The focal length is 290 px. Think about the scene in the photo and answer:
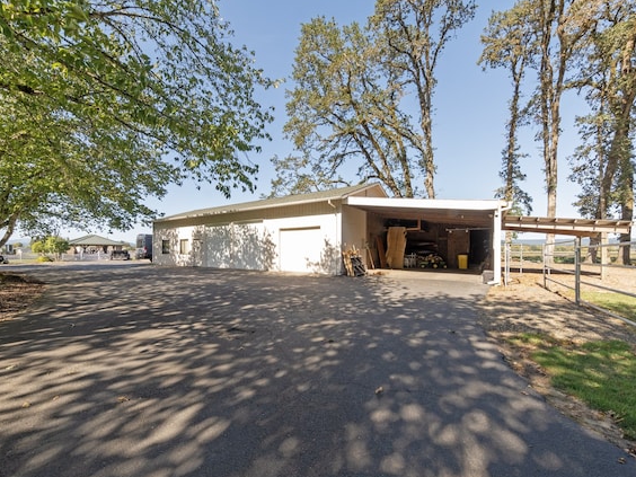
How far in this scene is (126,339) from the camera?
411 cm

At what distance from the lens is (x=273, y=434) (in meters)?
2.13

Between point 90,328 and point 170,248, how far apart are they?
658 inches

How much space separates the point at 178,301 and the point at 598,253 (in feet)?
74.7

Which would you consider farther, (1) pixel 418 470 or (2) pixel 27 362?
(2) pixel 27 362

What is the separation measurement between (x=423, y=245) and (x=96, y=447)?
708 inches

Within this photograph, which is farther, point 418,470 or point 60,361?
point 60,361

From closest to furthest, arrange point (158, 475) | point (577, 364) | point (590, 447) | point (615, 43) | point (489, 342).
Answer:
point (158, 475) < point (590, 447) < point (577, 364) < point (489, 342) < point (615, 43)

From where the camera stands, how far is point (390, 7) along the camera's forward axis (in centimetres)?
1886

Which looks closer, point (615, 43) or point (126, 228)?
point (126, 228)

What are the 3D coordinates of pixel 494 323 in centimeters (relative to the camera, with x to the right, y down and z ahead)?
(313, 153, 534)

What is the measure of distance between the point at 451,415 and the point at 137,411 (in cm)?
268

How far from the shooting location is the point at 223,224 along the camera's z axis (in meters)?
16.7

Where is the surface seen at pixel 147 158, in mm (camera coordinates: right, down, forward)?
(-4696, -2172, 7843)

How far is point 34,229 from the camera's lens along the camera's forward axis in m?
13.5

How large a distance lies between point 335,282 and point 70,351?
778cm

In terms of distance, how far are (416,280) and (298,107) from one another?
561 inches

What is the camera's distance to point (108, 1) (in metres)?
4.63

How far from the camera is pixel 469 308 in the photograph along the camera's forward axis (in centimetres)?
653

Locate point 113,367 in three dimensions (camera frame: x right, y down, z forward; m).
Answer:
(-2.37, 1.49, 3.18)

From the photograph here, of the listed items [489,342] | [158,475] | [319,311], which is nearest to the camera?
[158,475]

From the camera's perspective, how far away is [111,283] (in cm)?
1020

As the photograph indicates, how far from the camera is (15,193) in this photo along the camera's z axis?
922cm
